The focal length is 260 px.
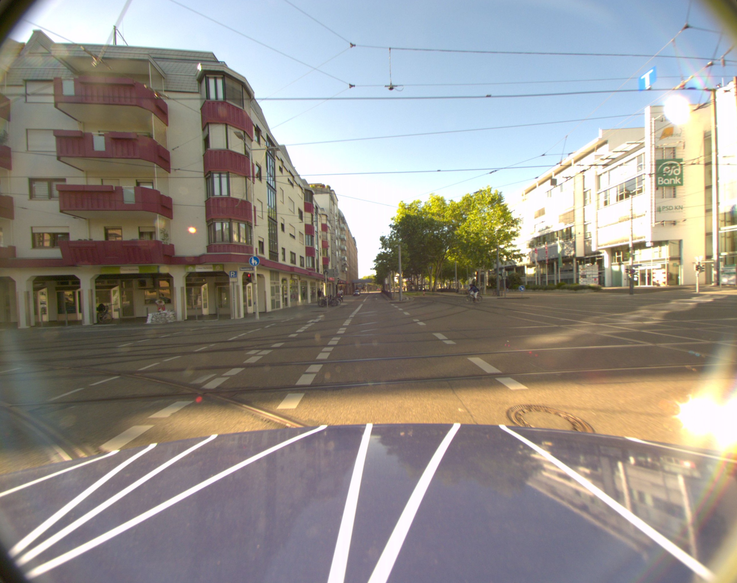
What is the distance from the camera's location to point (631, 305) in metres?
15.4

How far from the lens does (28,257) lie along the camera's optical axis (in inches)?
579

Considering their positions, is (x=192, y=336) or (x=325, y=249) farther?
(x=325, y=249)

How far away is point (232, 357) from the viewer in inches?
270

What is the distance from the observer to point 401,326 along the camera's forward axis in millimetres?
10855

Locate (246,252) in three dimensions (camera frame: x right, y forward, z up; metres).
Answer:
(-7.45, 15.58, 2.54)

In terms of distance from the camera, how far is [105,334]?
39.8 ft

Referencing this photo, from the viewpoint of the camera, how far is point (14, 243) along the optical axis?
1462 centimetres

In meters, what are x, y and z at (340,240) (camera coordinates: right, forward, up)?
(-7.46, 65.25, 13.43)

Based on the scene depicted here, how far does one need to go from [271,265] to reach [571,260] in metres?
60.6

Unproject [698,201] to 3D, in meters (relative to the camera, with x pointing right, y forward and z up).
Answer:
(45.18, 35.59, 12.70)

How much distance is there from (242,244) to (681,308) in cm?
2438

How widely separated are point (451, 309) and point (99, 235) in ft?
71.1

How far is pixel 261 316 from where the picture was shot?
17688 millimetres

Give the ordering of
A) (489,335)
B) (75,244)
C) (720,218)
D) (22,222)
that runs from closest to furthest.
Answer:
(489,335), (75,244), (22,222), (720,218)

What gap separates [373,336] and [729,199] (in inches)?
2014

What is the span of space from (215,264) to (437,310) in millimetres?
13845

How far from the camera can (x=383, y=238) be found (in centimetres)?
3625

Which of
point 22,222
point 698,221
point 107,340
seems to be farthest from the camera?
point 698,221

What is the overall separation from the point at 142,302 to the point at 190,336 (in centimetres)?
1283

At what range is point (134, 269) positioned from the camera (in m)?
15.2

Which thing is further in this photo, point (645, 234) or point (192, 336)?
point (645, 234)
